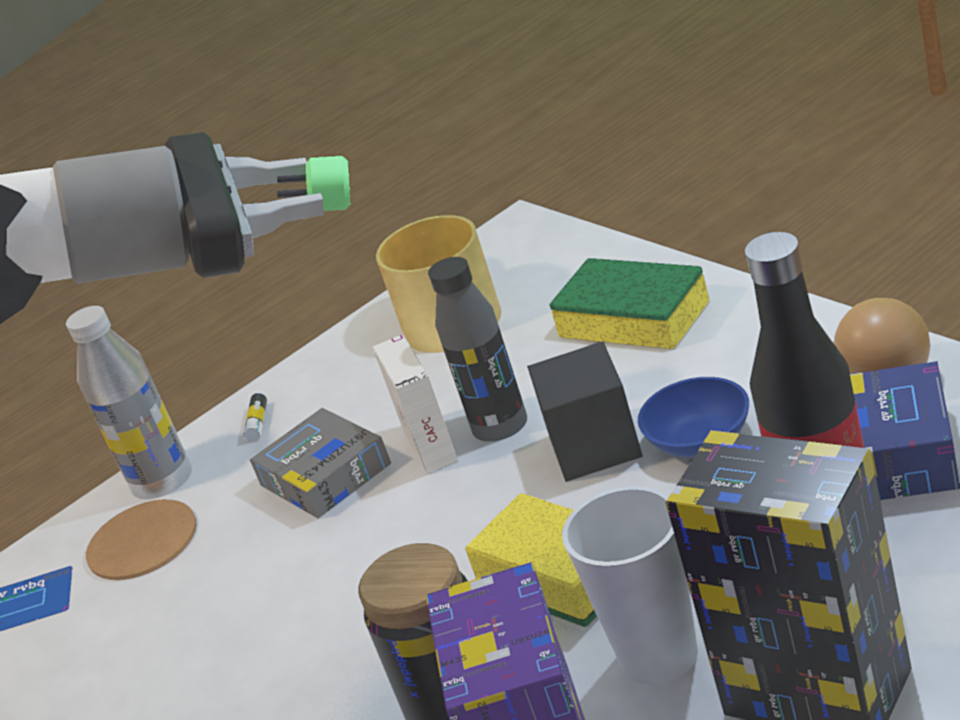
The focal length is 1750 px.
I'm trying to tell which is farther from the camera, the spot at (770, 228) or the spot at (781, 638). spot at (770, 228)
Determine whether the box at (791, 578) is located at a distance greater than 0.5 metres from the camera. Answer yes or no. Yes
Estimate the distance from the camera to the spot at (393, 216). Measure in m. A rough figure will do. 3.1
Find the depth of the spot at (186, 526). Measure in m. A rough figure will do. 1.3
